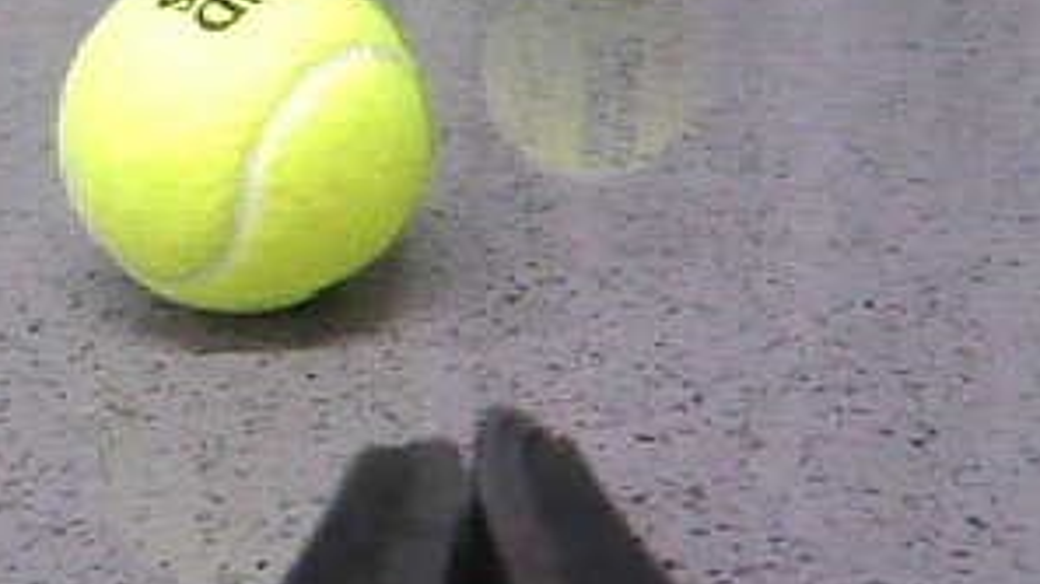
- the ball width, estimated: 0.067 m.
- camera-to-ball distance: 0.296 m.
